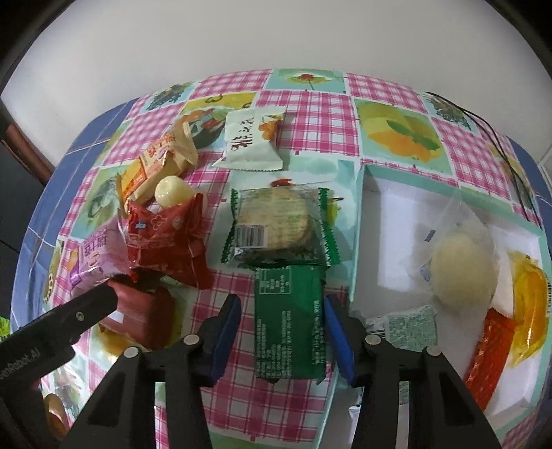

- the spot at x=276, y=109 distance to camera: 20.1 cm
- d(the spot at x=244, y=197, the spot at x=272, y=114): 11.0 cm
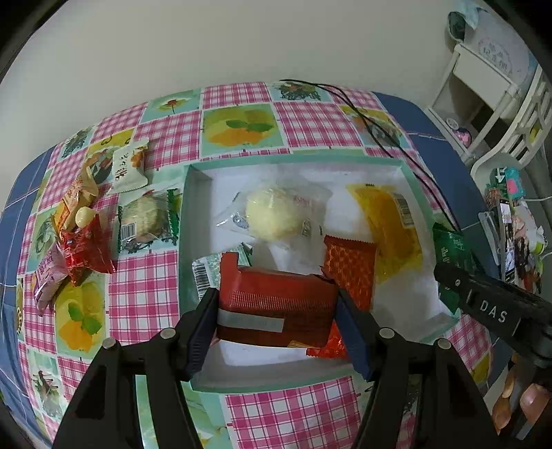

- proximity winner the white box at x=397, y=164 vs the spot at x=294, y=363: the spot at x=294, y=363
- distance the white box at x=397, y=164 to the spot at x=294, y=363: 28.7 cm
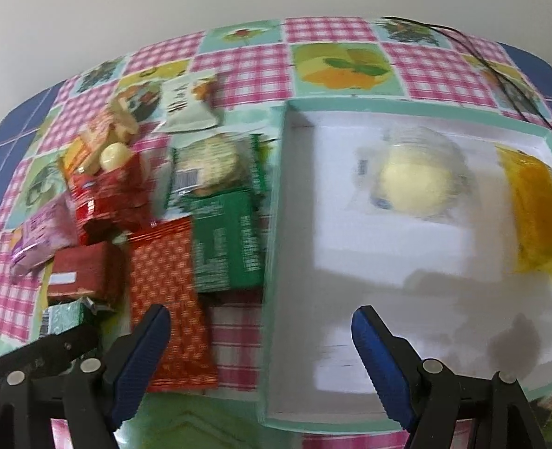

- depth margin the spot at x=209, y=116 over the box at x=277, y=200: 7.8 cm
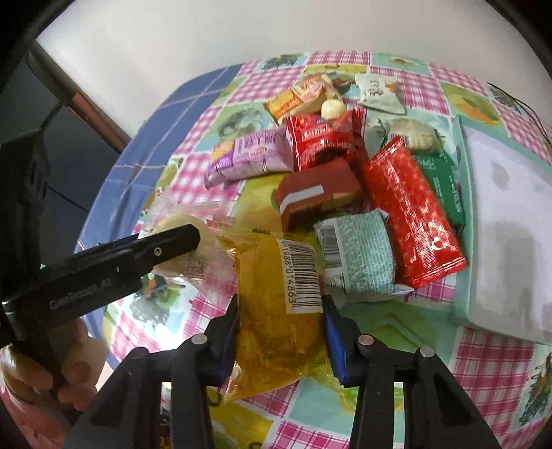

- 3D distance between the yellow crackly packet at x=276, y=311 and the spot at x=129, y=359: 7.2 cm
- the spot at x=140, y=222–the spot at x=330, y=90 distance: 32.5 cm
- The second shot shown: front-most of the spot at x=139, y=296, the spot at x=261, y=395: the spot at x=261, y=395
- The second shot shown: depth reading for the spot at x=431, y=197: 26.8 cm
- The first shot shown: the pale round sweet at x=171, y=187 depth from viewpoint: 15.0 cm
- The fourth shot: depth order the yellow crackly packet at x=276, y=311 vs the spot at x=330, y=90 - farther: the spot at x=330, y=90
